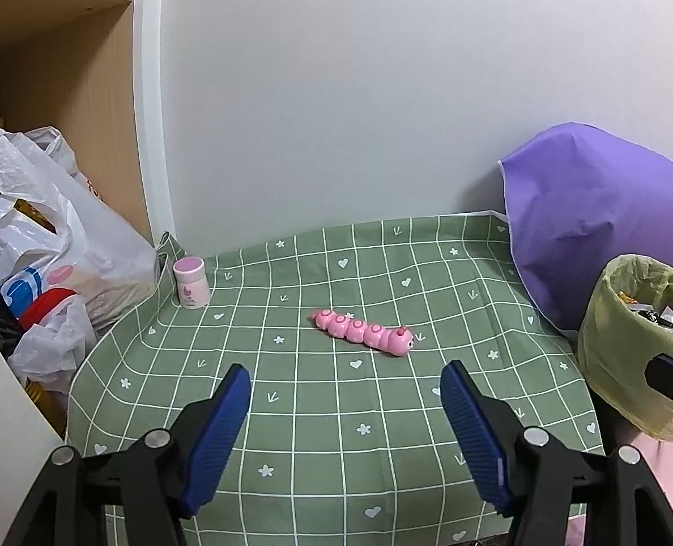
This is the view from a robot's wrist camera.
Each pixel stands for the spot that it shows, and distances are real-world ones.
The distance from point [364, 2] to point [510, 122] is 30 centimetres.
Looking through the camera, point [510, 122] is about 49 centimetres away.
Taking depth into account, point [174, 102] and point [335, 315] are 41 centimetres apart.
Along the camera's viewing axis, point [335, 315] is 47 centimetres out.
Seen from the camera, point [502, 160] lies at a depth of 47 centimetres.
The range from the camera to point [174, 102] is 45 centimetres.
